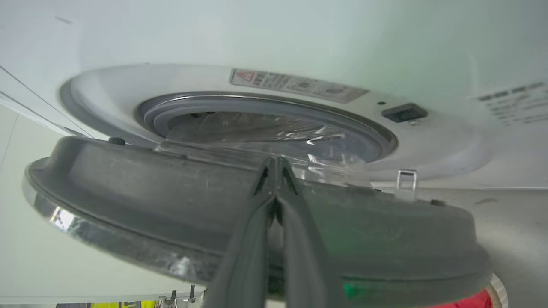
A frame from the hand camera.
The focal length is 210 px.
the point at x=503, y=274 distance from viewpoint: 39.3 cm
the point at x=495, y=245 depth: 41.3 cm
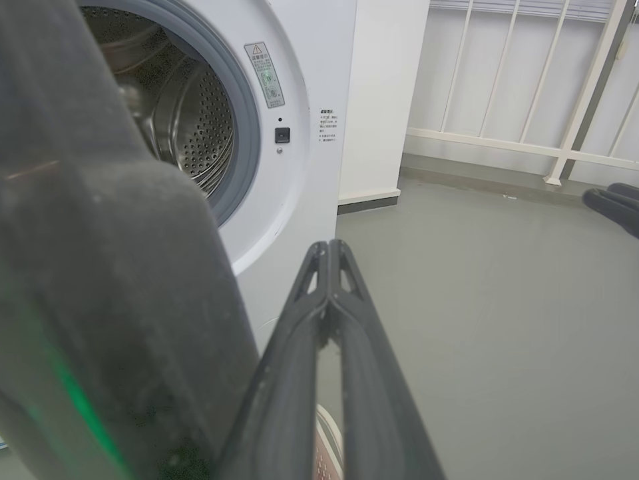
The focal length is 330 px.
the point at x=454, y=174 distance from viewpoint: 177.2 cm
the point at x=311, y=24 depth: 40.3 cm
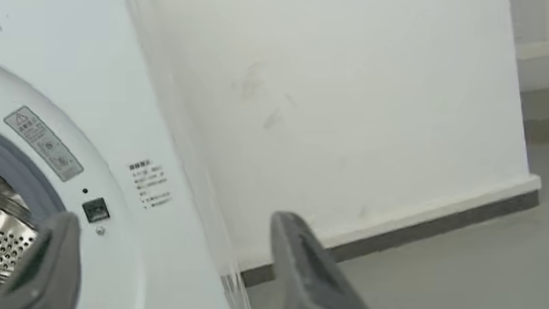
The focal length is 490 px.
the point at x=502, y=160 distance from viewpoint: 117.4 cm
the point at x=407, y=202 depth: 116.0 cm
